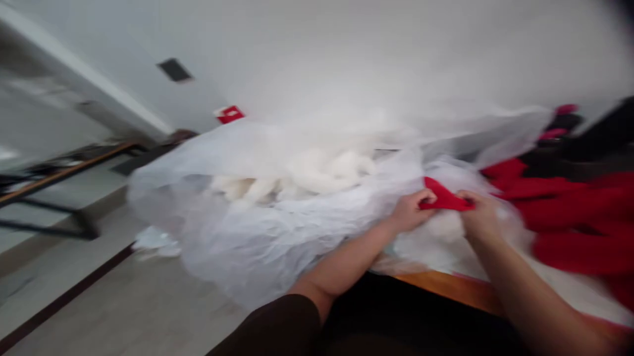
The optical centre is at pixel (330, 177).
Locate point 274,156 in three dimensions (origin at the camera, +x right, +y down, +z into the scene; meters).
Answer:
(-0.167, -0.084, 0.466)

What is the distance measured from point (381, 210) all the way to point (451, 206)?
12.4 cm

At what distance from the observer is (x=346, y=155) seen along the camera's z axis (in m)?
0.370

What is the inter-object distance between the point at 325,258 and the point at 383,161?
34.8 centimetres

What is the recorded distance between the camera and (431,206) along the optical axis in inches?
11.13

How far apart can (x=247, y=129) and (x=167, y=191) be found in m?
0.333

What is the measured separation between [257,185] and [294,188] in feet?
0.359

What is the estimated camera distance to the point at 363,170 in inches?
15.09

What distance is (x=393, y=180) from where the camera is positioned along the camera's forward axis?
38.8cm

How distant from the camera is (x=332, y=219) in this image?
343 mm

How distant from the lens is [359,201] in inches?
13.55

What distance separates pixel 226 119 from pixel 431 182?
3.078 feet

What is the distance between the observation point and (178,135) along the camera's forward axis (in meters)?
1.336

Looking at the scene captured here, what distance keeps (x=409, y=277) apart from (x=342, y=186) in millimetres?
263

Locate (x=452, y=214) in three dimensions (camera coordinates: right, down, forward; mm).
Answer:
(208, 83, 267)

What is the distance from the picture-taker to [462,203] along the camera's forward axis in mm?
275

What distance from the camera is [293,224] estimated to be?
0.377 m

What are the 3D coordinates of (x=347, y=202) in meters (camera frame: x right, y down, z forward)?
(0.036, 0.069, 0.343)
